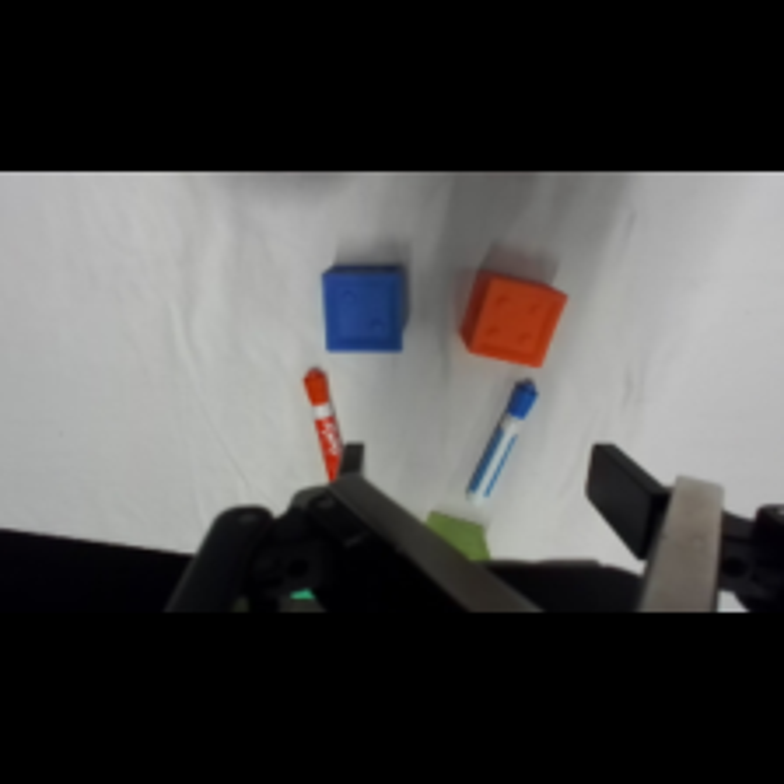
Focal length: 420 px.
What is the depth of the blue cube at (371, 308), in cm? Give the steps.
Actual span: about 5.7 cm
Edges: (323, 308), (407, 308)
Apparent span = 407 - 323 = 84 px
Distance = focal length * actual span / apparent span = 420 * 5.7 / 84 = 28.5 cm
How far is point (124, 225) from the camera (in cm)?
31.9
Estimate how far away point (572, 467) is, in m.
0.400
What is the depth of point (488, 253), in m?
0.324
